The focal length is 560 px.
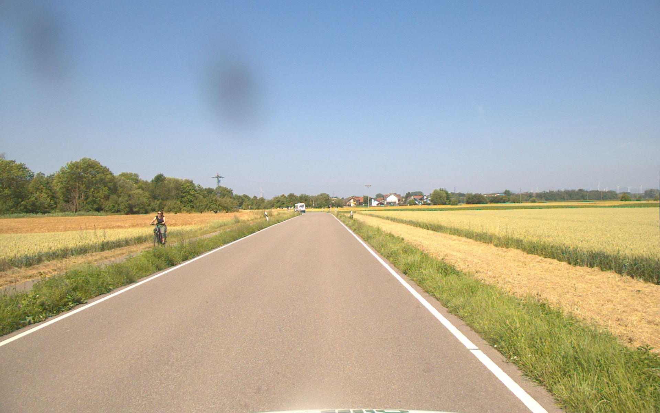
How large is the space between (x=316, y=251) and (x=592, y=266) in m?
8.36

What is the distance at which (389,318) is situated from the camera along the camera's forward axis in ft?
24.8

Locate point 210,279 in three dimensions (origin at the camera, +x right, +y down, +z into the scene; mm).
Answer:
(-2620, 1534, 11622)

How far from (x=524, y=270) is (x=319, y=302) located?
8963 mm

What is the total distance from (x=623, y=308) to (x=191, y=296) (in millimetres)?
7556

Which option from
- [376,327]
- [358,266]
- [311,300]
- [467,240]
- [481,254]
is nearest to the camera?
[376,327]

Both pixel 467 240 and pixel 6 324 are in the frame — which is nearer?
pixel 6 324

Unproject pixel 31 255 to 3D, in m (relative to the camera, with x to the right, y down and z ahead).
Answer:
(-9.75, 1.58, 17.80)

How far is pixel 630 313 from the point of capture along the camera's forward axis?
373 inches

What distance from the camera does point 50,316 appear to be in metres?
8.24

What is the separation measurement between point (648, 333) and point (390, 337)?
3.96 m

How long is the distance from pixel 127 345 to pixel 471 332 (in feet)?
13.1

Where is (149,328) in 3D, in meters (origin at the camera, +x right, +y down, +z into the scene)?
(-2.39, 1.54, 7.14)

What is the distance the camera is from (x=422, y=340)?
6318mm

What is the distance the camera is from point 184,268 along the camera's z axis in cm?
1431

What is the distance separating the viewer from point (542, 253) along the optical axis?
2061 centimetres

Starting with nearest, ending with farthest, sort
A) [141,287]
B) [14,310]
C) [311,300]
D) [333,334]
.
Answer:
[333,334] < [14,310] < [311,300] < [141,287]

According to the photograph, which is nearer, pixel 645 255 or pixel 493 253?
pixel 645 255

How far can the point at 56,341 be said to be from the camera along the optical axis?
6639 mm

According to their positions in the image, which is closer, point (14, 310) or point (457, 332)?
point (457, 332)

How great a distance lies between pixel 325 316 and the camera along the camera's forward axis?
763cm

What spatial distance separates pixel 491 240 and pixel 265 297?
65.5ft

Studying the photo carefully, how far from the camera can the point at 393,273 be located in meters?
12.5
